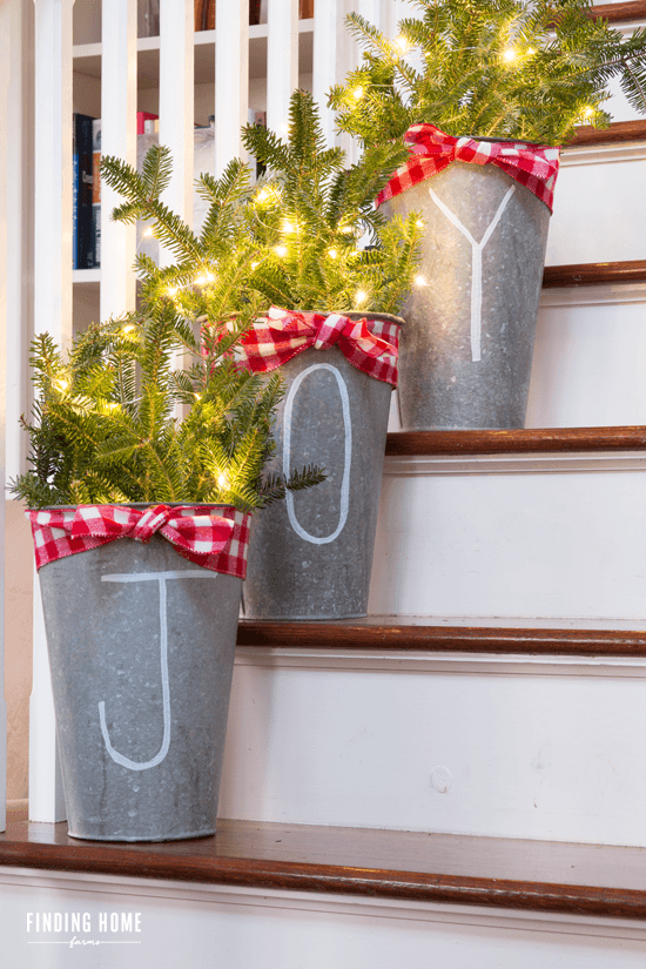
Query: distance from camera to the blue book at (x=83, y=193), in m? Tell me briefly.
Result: The blue book at (x=83, y=193) sits about 2.7 metres away.
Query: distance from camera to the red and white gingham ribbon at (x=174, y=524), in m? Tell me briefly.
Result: The red and white gingham ribbon at (x=174, y=524) sits about 1.4 metres away.
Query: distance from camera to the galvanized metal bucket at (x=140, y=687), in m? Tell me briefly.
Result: The galvanized metal bucket at (x=140, y=687) sits about 1.4 metres away.
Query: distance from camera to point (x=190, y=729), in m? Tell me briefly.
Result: Point (x=190, y=729) sits about 1.4 metres away.
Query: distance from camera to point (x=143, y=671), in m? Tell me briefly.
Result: Point (x=143, y=671) sits about 1.4 metres away.
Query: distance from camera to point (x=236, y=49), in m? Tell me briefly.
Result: Point (x=236, y=49) sits about 1.8 metres away.
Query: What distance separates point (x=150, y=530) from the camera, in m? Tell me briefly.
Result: Approximately 1.4 metres.
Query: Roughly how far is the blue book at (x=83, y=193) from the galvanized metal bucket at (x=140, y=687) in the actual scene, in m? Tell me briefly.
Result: Just about 1.4 metres.
